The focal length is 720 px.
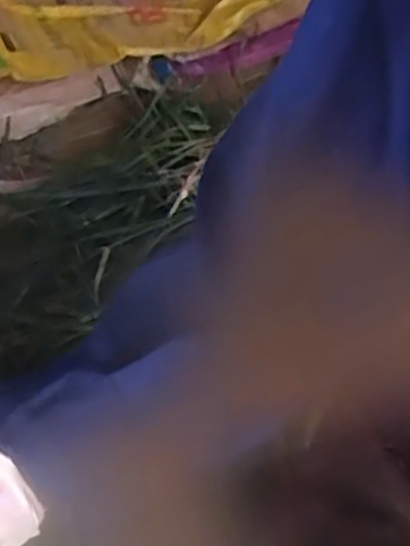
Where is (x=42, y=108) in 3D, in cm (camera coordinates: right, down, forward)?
(-26.5, -26.4, 118.8)

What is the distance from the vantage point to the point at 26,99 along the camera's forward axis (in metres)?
1.171

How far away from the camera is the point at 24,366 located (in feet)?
2.685

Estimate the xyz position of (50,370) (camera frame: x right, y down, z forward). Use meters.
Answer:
(-0.075, 0.048, 0.342)

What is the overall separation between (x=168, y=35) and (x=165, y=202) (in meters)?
0.458

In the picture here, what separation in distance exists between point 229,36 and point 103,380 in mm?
1082

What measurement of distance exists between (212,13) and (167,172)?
435mm

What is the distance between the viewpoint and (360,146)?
28.1cm

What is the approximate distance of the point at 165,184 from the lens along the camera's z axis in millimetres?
973

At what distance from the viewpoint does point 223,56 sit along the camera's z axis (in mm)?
1310

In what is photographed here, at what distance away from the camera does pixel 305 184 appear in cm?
30.7

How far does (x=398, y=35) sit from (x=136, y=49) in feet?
3.450

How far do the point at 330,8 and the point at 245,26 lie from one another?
107.5cm

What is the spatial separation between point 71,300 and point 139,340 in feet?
1.792

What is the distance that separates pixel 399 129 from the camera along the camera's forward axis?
263 millimetres

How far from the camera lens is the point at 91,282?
877mm

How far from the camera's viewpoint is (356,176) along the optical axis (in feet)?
0.946

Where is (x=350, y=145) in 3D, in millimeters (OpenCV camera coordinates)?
(55, -48, 286)

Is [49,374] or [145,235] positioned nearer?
[49,374]
